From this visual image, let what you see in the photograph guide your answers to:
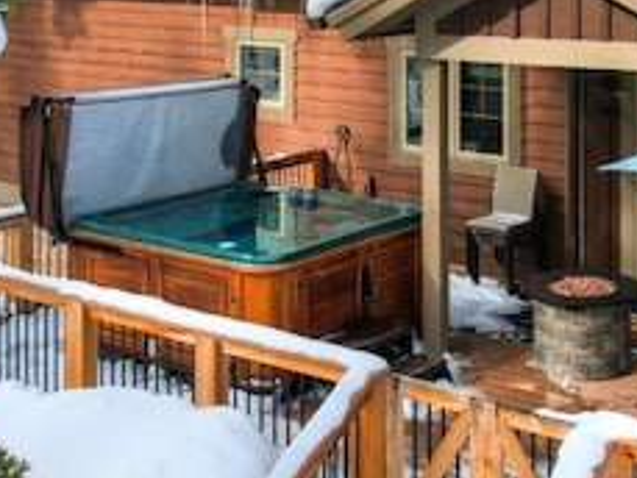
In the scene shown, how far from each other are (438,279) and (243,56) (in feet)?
16.3

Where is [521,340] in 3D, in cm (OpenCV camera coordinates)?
(143, 71, 901)

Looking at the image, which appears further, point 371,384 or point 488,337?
point 488,337

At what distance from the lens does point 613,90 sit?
9.77 m

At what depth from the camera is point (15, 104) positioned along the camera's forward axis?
48.5 ft

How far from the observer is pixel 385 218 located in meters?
8.97

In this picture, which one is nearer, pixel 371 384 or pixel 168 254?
pixel 371 384

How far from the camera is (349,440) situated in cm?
593

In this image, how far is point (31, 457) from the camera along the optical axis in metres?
6.45

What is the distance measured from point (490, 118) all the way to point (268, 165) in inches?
79.6

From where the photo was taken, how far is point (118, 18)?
13.7 metres

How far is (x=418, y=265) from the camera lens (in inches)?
359

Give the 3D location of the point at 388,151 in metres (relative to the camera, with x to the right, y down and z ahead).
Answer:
(0.63, -0.78, 11.51)

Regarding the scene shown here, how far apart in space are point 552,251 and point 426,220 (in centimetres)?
216

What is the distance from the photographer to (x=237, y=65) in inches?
497

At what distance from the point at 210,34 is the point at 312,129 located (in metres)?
1.59

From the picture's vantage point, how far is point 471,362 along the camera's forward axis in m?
8.50

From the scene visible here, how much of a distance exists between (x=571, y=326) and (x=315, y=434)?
302 centimetres

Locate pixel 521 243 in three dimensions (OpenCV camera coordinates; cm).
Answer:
(161, 3, 1013)

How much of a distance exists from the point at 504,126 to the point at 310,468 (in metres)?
5.71
